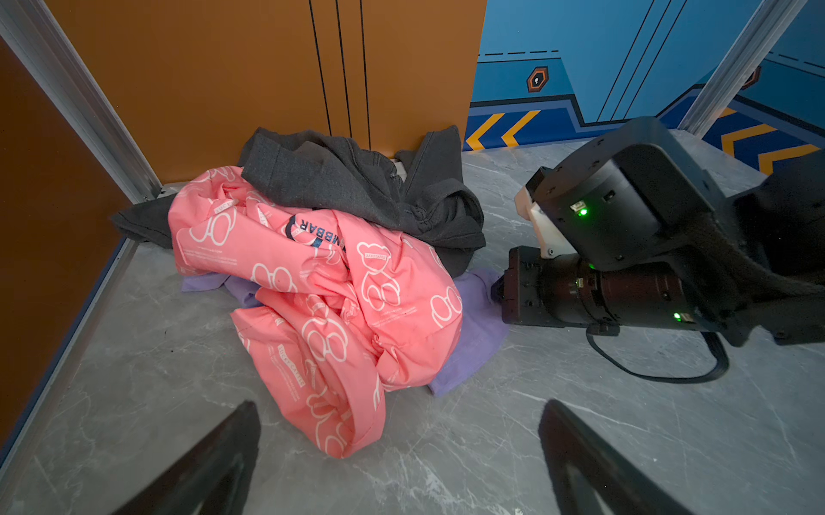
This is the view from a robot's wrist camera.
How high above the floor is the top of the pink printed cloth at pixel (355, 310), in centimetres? 14.4 cm
